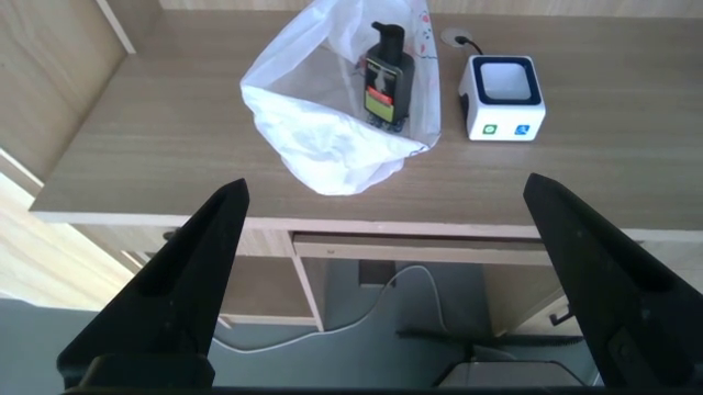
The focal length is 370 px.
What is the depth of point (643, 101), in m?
0.562
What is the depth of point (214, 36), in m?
0.652
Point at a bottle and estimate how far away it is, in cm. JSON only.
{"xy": [389, 61], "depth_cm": 45.2}
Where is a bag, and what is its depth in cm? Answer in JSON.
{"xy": [291, 102], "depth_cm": 36.3}
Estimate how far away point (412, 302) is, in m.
1.087
